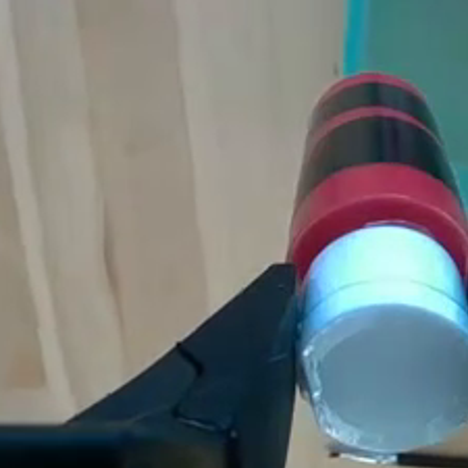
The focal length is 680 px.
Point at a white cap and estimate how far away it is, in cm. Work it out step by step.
Pixel: (390, 346)
Edges: (355, 231), (413, 448)
Size in the image = √((413 - 355)² + (448 - 231)²) = 225 px
Physical size ≈ 3.2 cm
Depth = focal length · physical size / size in the image = 680 · 3.2 / 225 = 9.7 cm
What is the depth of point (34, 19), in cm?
32.2
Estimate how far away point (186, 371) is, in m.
0.069
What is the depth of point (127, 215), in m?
0.342
